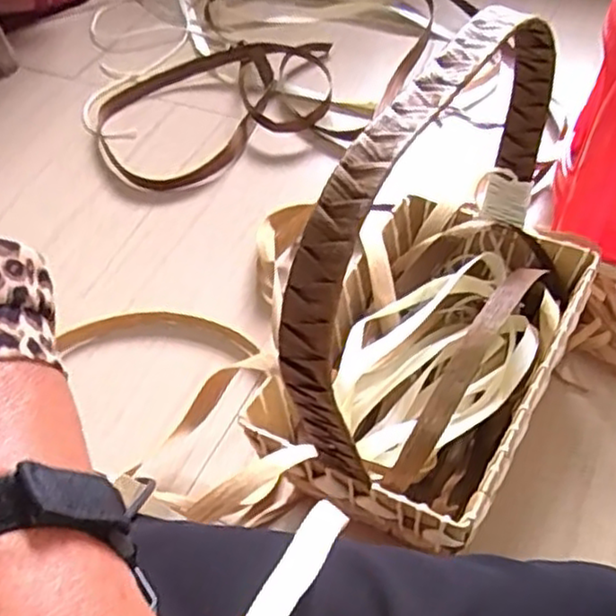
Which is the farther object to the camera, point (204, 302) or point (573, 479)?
point (204, 302)

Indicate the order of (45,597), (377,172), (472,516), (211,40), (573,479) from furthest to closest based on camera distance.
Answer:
1. (211,40)
2. (573,479)
3. (472,516)
4. (377,172)
5. (45,597)

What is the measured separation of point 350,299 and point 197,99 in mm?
627

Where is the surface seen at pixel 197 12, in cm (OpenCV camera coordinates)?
(-19.4, -53.7, 138.2)

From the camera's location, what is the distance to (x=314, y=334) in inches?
17.46

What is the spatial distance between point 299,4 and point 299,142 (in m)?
0.412

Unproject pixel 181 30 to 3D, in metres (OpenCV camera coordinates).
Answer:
(-0.219, -0.491, 1.352)

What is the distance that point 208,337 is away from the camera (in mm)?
896

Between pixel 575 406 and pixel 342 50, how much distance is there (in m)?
0.809

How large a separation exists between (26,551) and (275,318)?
68.2 centimetres

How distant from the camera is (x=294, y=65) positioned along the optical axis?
1.220 m

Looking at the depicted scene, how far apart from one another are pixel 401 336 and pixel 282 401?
133 millimetres

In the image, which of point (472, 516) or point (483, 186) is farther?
point (483, 186)

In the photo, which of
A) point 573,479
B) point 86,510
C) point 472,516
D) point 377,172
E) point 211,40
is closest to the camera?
point 86,510

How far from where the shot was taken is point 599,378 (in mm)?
778

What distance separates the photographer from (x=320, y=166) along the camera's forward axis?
3.581ft

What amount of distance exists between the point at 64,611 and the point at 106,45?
133.3 cm

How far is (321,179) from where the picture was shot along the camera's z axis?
3.493 ft

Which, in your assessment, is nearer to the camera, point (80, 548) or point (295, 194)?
point (80, 548)

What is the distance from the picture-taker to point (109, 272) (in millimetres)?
1010

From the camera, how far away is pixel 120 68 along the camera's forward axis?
1313 millimetres

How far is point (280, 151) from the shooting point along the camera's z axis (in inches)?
44.38

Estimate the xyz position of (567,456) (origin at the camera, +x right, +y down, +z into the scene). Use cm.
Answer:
(28.1, 16.1, 74.0)
